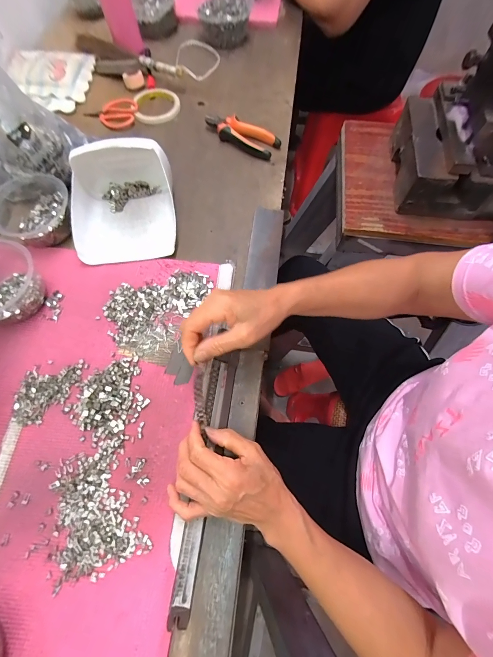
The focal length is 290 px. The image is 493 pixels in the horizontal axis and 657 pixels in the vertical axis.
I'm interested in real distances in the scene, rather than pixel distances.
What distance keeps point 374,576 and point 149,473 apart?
0.268 metres

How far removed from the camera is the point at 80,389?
371 mm

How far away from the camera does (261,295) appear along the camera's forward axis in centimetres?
32.0

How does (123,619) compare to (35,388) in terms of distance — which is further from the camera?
(35,388)

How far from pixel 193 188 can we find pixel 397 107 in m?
0.919

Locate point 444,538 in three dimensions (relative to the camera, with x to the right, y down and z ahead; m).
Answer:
(0.162, 0.171, 0.237)

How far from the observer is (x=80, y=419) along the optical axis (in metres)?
0.355

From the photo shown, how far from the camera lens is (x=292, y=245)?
3.402ft

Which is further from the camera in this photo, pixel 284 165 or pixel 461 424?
pixel 284 165

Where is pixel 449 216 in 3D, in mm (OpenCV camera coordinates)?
(372, -206, 532)

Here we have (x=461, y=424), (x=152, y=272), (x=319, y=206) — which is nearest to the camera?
(x=461, y=424)

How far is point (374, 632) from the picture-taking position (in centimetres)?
27.5

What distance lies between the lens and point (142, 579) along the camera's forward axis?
29.8 centimetres

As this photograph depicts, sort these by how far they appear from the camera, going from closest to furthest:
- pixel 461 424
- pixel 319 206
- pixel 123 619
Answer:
pixel 461 424 → pixel 123 619 → pixel 319 206

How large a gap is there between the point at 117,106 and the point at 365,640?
87.7 cm

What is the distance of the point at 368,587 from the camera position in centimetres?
29.4

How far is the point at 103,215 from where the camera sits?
0.488 m

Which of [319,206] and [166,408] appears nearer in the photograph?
[166,408]

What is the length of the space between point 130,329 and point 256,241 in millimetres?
234

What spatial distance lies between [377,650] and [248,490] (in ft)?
0.609

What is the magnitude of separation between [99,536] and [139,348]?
212 mm

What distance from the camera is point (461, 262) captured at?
31.6 cm

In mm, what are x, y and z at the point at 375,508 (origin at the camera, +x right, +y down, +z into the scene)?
(177, 247, 398)
